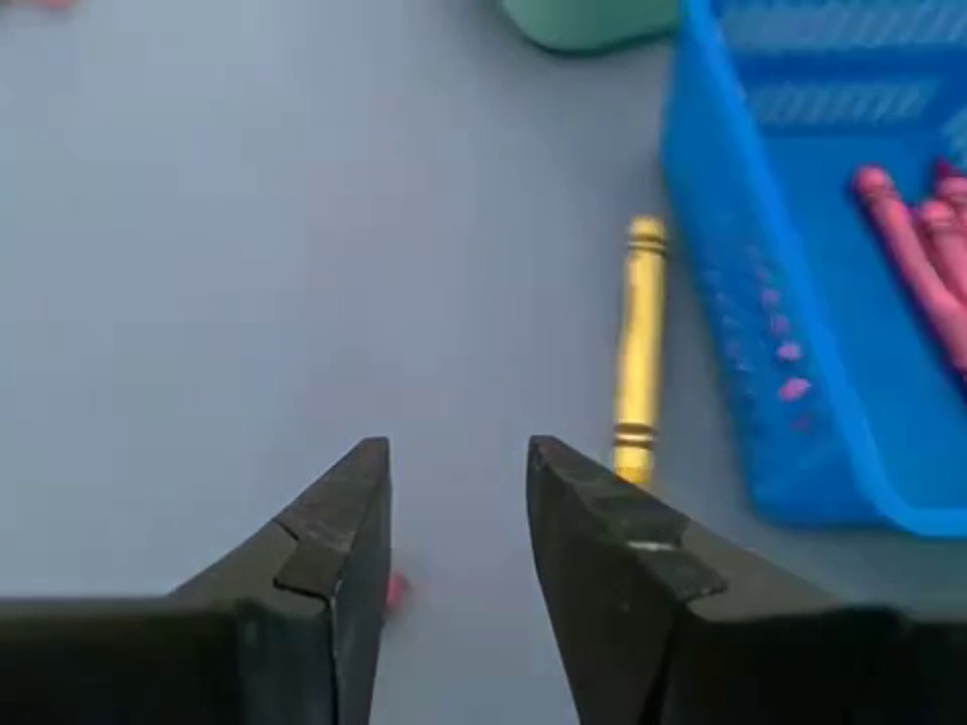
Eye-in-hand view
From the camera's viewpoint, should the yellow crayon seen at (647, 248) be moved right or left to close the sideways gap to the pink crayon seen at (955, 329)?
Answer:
Right
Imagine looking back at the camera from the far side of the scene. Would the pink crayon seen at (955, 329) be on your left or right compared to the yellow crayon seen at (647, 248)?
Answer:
Left
